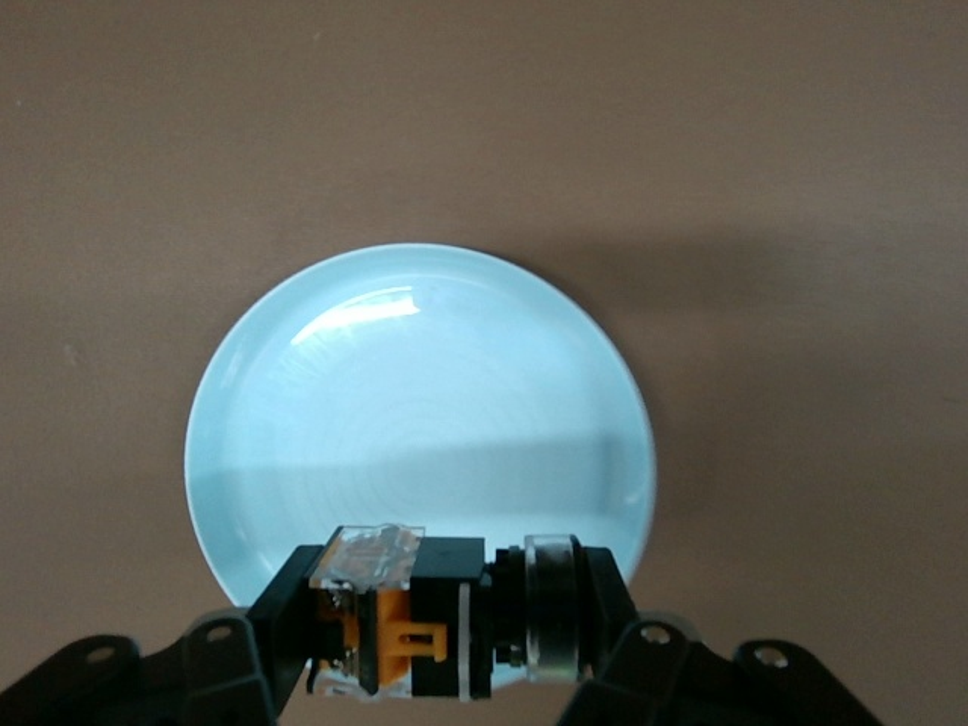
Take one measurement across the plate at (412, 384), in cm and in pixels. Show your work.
Real size ≈ 17.7 cm
Edges: (188, 433), (641, 402)
Size in pixels = √((641 - 188)² + (433 - 402)²) = 454 px
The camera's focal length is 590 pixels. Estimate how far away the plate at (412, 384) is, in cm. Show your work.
Depth = focal length · real size / size in pixels = 590 · 17.7 / 454 = 23.0 cm
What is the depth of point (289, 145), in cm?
23.1
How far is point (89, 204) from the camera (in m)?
0.235
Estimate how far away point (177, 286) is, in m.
0.239
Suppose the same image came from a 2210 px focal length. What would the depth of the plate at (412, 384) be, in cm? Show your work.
Depth = focal length · real size / size in pixels = 2210 · 17.7 / 454 = 86.2 cm
